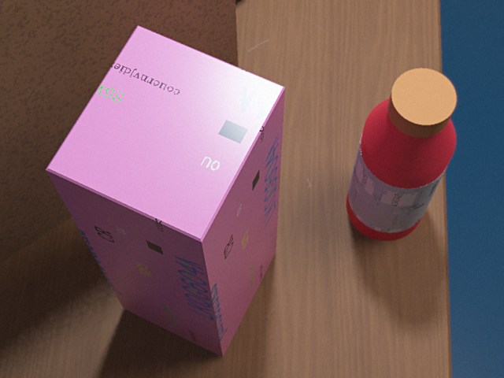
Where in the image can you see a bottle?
(402,155)

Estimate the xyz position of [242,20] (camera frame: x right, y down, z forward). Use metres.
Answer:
(-0.006, -0.114, 0.572)

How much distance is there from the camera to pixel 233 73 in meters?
0.33

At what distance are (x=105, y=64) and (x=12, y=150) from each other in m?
0.06

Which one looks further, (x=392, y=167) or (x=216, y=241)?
(x=392, y=167)

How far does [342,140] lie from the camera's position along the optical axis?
0.54 metres

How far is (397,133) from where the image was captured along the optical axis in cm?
40.7

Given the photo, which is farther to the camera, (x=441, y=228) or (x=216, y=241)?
(x=441, y=228)

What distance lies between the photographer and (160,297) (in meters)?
0.42

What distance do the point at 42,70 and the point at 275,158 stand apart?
0.368ft

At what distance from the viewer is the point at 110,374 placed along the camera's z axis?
47.9 cm

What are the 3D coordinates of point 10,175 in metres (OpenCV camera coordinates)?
(-0.124, -0.007, 0.435)

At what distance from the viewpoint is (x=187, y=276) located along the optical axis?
355mm

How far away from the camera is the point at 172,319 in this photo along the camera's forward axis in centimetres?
45.4

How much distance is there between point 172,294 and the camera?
0.40m

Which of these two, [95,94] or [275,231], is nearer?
[95,94]

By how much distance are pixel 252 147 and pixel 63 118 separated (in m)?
0.14

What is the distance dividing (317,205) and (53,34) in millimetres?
212
